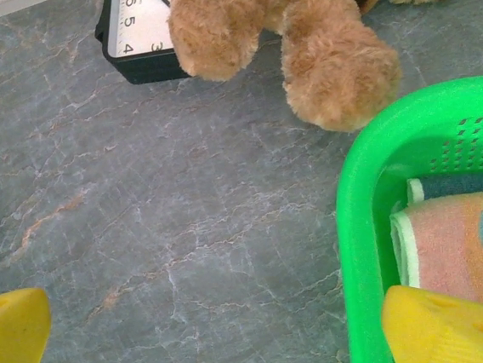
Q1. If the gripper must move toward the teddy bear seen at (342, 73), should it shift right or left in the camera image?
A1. Right

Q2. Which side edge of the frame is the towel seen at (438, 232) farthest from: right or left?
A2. Left

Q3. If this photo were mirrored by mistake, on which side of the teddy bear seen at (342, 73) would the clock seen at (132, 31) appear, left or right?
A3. Right

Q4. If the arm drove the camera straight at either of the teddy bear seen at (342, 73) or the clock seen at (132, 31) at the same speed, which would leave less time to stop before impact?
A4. The teddy bear

